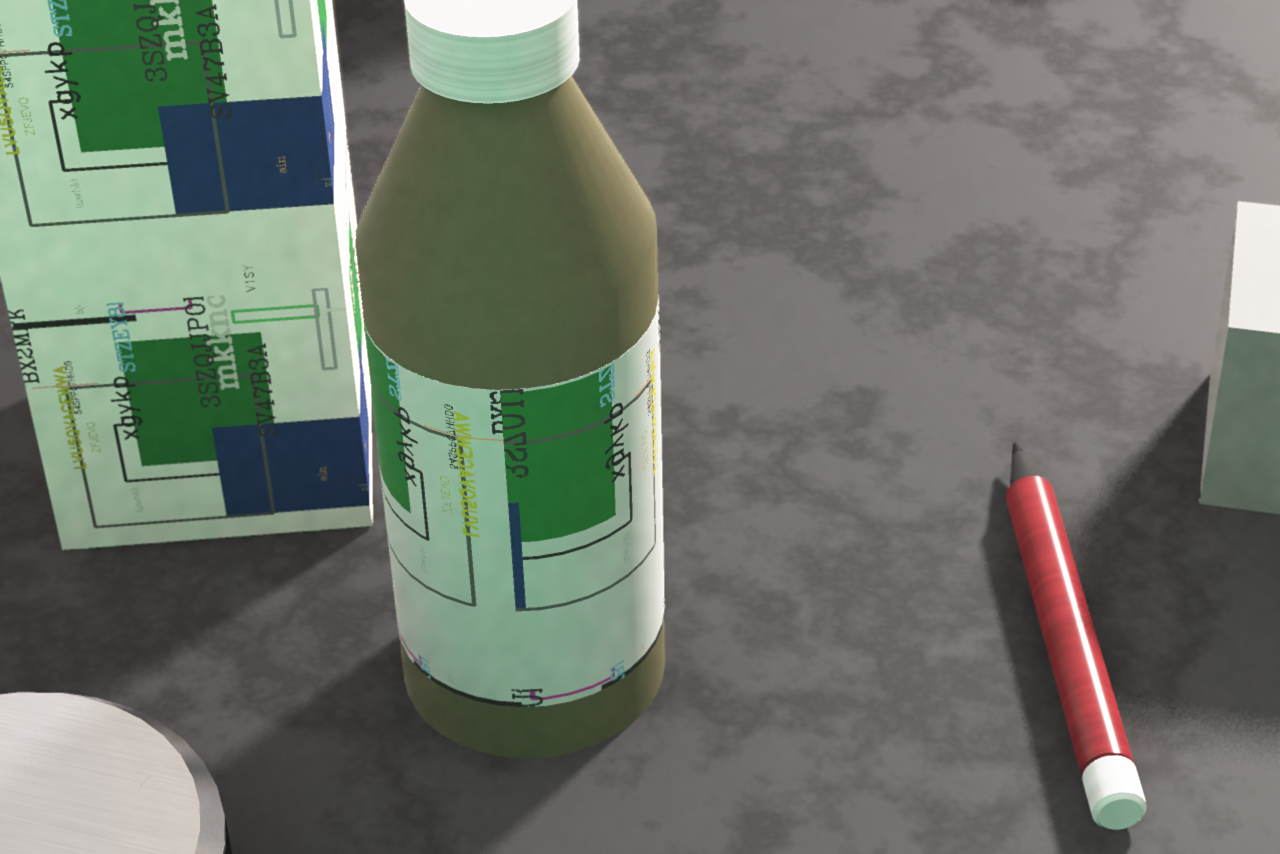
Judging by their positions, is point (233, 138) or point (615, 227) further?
point (233, 138)

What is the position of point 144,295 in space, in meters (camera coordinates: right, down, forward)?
(-0.105, -0.028, 0.509)

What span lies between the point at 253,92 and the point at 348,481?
0.338ft

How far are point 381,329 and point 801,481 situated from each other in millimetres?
152

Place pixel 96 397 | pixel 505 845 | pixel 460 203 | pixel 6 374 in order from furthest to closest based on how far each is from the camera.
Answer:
1. pixel 6 374
2. pixel 96 397
3. pixel 505 845
4. pixel 460 203

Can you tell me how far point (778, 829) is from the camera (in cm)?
48.1

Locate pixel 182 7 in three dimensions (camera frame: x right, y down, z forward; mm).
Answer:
(-89, -82, 468)

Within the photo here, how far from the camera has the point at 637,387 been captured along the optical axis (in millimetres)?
454

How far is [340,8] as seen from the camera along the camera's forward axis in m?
0.748

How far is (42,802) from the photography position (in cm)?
44.3

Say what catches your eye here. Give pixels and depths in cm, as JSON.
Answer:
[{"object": "pen", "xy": [1073, 650], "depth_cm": 50.4}]

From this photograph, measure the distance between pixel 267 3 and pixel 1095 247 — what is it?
259 millimetres

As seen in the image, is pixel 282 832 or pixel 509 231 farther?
pixel 282 832

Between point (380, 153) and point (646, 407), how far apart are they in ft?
0.803

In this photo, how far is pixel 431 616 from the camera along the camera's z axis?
48.2cm

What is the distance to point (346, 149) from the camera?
56.6 cm

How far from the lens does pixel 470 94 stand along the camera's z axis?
41.4 centimetres

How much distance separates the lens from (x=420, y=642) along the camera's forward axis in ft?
1.610
